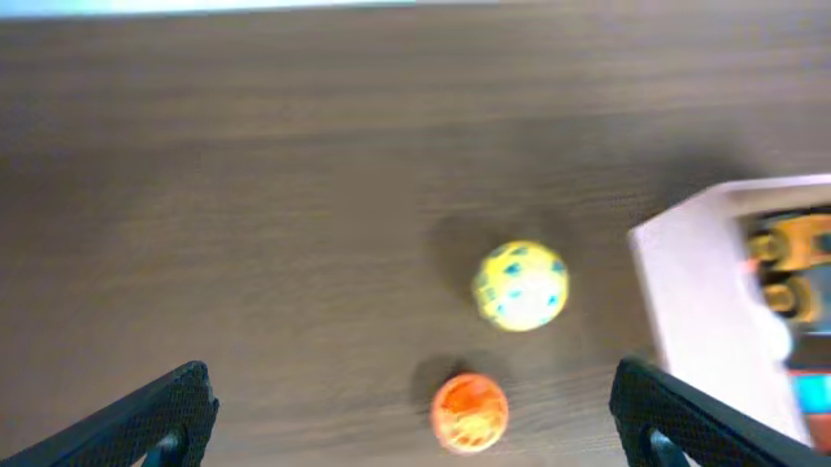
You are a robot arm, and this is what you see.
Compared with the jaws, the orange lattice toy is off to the right.
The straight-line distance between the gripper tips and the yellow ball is 0.21 m.
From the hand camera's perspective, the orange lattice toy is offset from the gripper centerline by 0.18 m down.
